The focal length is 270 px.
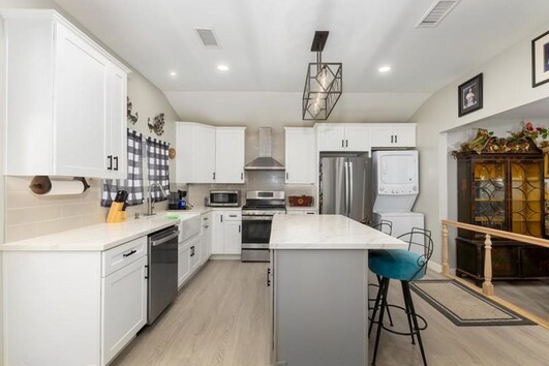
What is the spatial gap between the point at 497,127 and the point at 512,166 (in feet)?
2.32

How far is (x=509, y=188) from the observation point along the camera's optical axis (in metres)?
3.66

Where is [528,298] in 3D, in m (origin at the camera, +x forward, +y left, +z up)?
(3.10, -3.01, -1.37)

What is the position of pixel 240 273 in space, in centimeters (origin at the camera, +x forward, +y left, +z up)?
(406, 51, -137)

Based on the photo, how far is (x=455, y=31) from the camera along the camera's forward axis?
2.65 m

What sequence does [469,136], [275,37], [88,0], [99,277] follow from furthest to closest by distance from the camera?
1. [469,136]
2. [275,37]
3. [88,0]
4. [99,277]

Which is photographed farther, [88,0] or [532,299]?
[532,299]

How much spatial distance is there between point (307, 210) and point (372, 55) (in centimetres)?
258

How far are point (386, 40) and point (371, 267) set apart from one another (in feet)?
7.50

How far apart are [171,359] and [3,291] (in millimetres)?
1168

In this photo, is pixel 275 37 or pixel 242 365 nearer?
pixel 242 365

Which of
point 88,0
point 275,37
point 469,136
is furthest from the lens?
point 469,136

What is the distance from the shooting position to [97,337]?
174cm

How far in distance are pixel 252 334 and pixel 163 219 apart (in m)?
1.53

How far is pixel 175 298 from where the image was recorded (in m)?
3.04

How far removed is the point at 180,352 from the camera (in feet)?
6.88

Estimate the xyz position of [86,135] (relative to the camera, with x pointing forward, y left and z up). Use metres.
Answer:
(2.07, 1.39, 0.34)

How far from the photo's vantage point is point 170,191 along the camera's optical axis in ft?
14.7

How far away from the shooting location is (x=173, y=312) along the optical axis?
2.78 meters

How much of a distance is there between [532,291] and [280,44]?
429 centimetres

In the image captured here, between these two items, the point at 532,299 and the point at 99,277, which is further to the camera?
the point at 532,299

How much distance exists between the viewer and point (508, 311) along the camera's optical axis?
9.00 feet

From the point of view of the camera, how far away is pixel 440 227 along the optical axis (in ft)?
13.1
